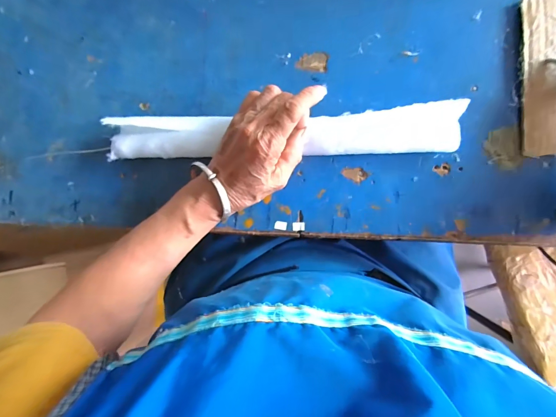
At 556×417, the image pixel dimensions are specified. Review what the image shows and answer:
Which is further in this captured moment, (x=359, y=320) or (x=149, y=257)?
(x=149, y=257)

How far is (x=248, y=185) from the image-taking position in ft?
0.82

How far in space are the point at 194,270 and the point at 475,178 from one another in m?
0.33

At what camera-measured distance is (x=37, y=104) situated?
0.31 m

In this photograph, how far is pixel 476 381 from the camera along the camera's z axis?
15.6 centimetres

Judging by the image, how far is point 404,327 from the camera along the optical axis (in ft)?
0.64

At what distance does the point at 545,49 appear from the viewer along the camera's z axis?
269mm

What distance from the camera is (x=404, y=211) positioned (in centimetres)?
29.2

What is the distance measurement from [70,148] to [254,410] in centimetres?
32.3

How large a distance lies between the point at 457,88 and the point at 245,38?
0.22 m

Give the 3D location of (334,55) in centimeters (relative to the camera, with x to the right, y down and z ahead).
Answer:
(5.7, -15.5, 29.1)

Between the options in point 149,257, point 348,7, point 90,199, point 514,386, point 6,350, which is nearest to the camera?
point 514,386

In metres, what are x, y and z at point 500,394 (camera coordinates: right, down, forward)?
(0.118, 0.099, 0.153)

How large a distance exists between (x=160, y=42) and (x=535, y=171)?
1.307ft

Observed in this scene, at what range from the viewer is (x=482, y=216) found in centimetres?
28.4

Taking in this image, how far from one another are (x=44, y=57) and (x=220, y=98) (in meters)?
0.20

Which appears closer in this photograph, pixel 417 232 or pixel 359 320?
pixel 359 320

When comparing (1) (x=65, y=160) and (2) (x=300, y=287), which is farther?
(1) (x=65, y=160)

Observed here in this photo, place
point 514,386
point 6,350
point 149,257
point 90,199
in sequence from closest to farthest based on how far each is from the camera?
point 514,386
point 6,350
point 149,257
point 90,199

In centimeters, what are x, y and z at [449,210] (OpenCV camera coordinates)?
(17.2, 0.2, 28.8)

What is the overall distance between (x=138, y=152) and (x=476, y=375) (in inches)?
12.67

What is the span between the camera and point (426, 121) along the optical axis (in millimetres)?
259

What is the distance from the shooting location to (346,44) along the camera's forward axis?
289 millimetres
